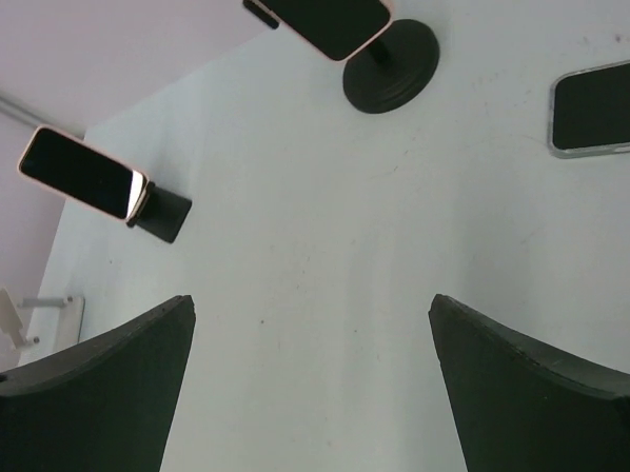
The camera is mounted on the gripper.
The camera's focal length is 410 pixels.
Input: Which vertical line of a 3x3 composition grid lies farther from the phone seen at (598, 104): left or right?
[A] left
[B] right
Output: [A] left
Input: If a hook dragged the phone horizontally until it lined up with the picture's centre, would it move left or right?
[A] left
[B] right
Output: [A] left
